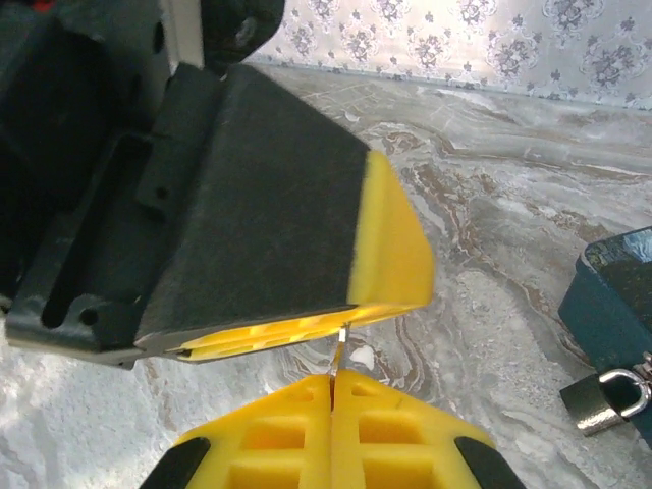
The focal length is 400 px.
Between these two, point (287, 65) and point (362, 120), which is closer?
point (362, 120)

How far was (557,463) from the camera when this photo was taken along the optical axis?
0.257 m

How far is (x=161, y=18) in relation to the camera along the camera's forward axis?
8.2 cm

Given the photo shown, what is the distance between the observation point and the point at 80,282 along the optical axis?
0.232 feet

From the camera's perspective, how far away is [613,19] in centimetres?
44.3

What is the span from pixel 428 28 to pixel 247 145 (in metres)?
0.583

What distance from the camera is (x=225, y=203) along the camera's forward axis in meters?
0.071

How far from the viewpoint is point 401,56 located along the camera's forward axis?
1.998 ft

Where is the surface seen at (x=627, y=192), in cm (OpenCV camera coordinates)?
(29.7, -5.3, 39.0)

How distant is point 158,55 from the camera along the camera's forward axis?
8.3 centimetres

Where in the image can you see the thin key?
[339,354]

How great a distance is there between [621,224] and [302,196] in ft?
1.321

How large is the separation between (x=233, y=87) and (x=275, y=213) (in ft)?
0.093

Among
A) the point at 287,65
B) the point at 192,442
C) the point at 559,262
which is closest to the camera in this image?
the point at 192,442

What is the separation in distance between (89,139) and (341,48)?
2.179ft

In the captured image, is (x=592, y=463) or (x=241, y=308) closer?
(x=241, y=308)

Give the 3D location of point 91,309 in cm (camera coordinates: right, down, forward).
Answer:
(-4.0, 1.1, 6.6)

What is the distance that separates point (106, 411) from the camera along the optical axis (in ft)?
1.109
